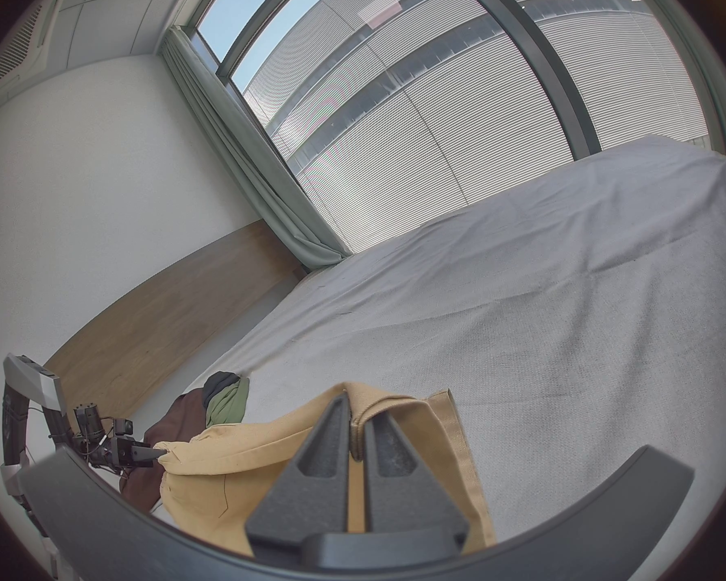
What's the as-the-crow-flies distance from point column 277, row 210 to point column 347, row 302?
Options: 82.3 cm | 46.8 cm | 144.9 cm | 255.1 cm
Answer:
82.3 cm
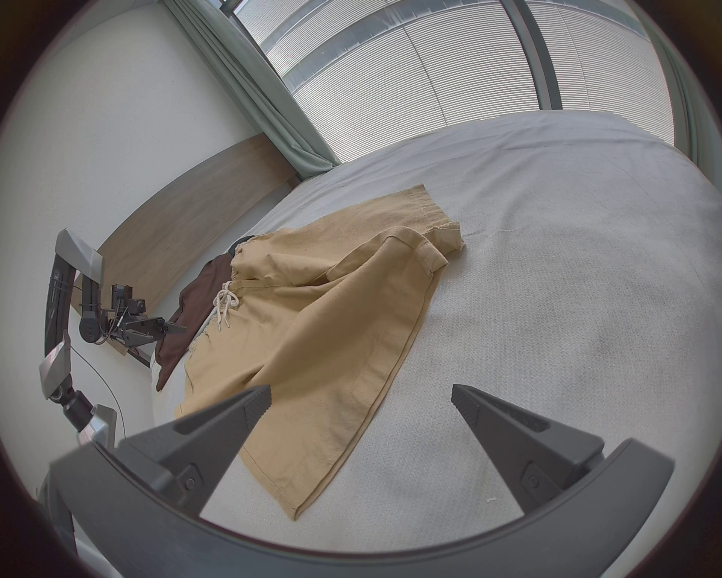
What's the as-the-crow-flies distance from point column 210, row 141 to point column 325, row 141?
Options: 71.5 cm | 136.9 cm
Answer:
71.5 cm
